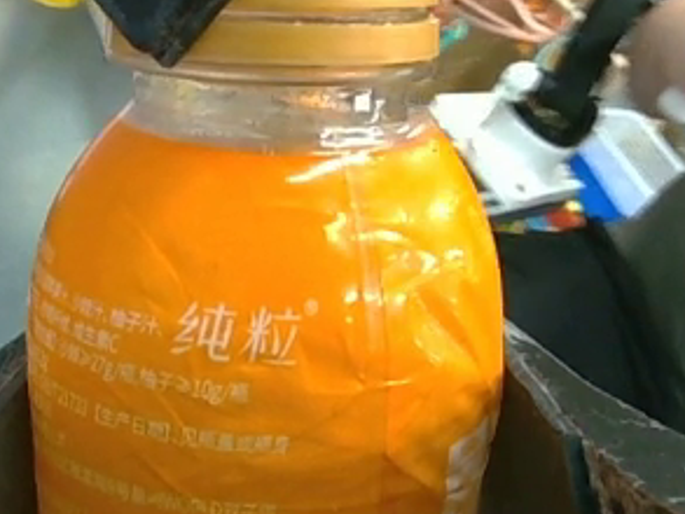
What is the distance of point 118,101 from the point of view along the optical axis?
0.777 metres

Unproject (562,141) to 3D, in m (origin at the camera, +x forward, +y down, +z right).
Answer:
(1.000, -0.125, 0.234)

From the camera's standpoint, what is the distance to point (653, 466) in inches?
3.43

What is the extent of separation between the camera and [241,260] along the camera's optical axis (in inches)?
3.70

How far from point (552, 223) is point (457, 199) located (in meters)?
1.017

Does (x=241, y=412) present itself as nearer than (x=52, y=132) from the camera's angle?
Yes

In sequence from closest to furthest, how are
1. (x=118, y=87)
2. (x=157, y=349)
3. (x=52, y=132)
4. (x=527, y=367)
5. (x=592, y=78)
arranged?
(x=157, y=349) → (x=527, y=367) → (x=52, y=132) → (x=118, y=87) → (x=592, y=78)

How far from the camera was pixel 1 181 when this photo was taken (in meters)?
0.648

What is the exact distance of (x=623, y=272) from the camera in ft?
3.488

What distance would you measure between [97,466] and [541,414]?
1.92 inches

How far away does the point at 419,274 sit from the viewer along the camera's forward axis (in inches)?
3.92

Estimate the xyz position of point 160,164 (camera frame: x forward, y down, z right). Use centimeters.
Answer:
(9.9, -1.0, -2.0)

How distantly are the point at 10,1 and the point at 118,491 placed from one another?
2.532 ft

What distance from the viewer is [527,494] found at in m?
0.107

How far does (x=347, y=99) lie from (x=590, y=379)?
90.6 centimetres

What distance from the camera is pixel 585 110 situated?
0.992m

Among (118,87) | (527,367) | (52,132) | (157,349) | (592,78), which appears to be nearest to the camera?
(157,349)

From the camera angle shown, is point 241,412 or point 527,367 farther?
point 527,367

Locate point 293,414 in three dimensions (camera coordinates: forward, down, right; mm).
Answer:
(94, 16, -5)

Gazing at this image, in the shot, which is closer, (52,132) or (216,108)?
(216,108)

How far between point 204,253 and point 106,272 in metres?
0.011

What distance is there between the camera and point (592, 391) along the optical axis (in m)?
0.110

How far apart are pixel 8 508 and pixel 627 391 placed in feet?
3.118
